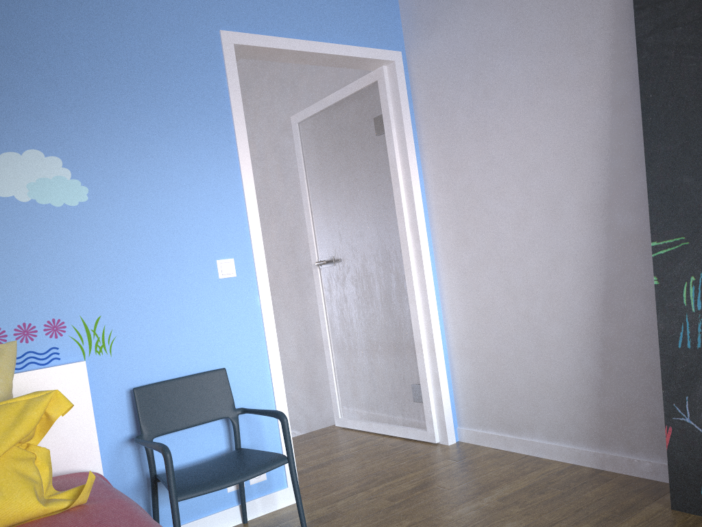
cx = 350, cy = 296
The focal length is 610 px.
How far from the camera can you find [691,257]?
205 cm

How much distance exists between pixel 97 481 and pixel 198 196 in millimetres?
1199

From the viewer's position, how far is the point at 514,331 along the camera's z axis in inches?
115

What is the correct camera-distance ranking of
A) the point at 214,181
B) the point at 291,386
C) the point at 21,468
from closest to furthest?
the point at 21,468, the point at 214,181, the point at 291,386

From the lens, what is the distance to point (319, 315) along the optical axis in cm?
439

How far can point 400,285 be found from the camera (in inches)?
134

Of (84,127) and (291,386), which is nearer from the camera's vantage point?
(84,127)

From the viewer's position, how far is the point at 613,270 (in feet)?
8.03

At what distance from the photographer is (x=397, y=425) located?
3572 mm

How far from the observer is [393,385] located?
11.6ft

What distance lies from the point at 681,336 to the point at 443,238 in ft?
4.55

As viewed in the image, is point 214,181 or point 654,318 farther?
point 214,181

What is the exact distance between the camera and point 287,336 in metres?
4.83

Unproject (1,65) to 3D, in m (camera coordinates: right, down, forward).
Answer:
(-1.26, -0.83, 2.19)

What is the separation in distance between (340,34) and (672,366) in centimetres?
216

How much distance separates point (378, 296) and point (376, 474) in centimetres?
105

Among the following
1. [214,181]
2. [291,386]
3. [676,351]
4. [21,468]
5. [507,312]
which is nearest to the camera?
[21,468]

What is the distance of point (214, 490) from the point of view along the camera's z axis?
2105mm

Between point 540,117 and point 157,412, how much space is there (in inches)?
79.2

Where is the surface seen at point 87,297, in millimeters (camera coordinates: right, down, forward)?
(-1003, 2, 2310)

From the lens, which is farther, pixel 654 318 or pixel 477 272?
pixel 477 272

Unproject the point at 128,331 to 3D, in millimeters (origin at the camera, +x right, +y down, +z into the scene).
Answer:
(-874, 137, 2386)

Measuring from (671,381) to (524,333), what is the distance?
0.81 metres
